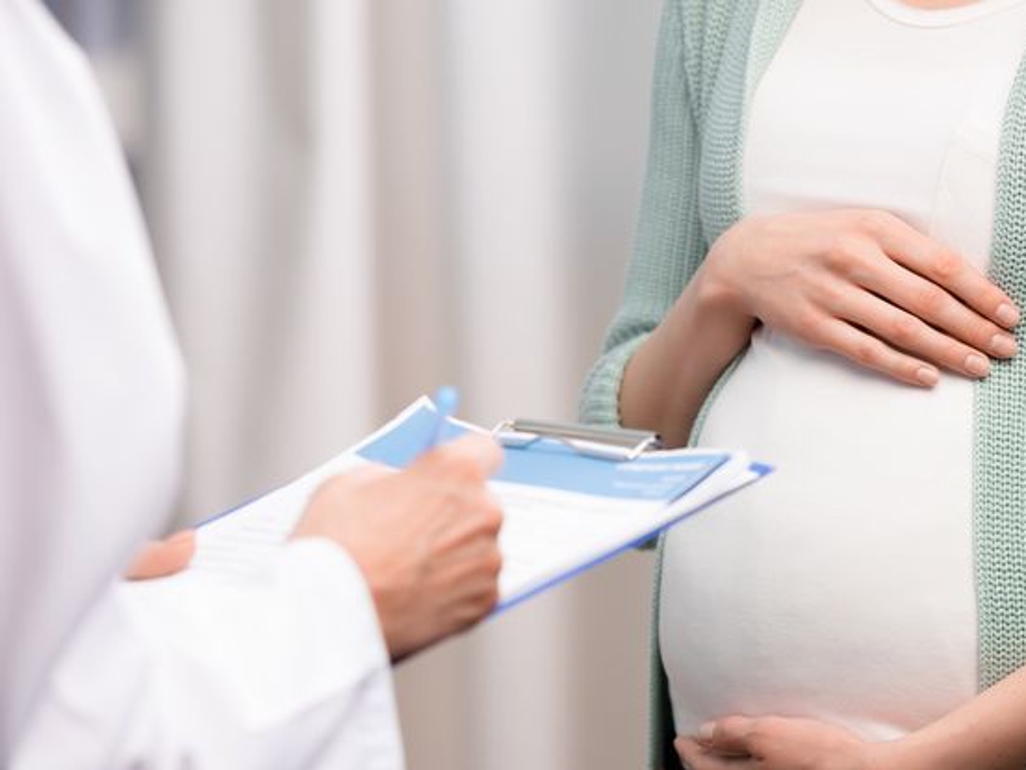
The clipboard has a depth from the camera of 1.34 meters.
The clipboard clip at (579, 438) has a depth from the camera of 1.38 meters.
The surface at (668, 115) has a depth from the camera of 1.66 meters.
The surface at (739, 340) has a depth from the camera of 1.56 meters.
The surface at (893, 112) has a depth from the camera of 1.49 meters.
